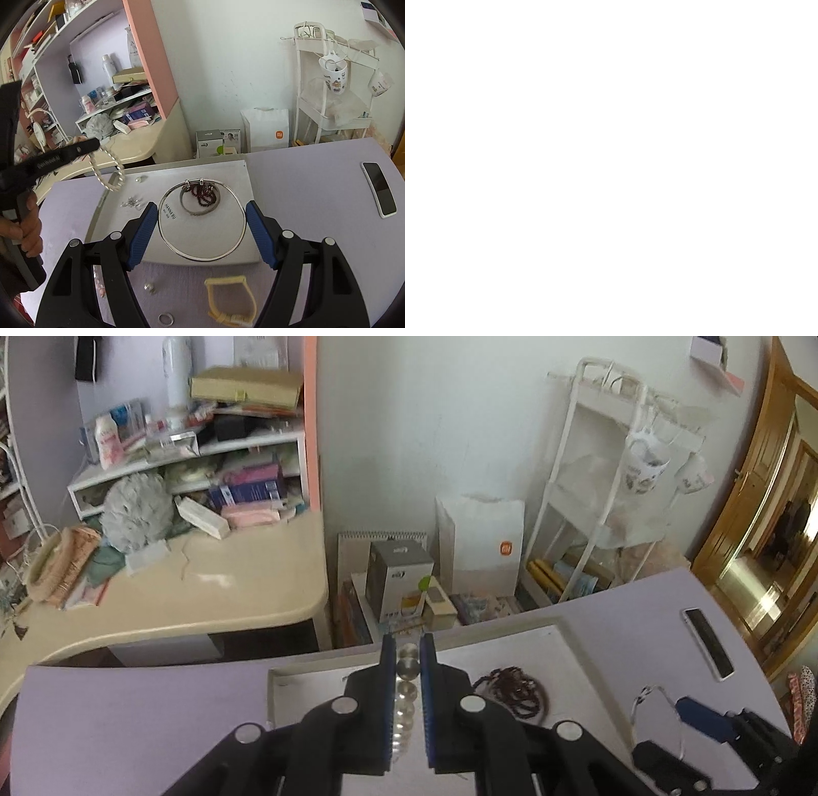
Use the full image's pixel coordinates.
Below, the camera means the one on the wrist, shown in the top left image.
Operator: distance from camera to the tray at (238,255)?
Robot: 0.177 m.
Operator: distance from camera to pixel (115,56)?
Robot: 0.536 m.
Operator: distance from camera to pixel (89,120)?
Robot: 0.517 m.
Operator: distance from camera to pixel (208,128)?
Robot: 0.843 m.
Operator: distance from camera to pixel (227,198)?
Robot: 0.248 m.
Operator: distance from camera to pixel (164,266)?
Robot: 0.184 m.
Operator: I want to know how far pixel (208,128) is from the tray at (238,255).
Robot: 0.737 m.
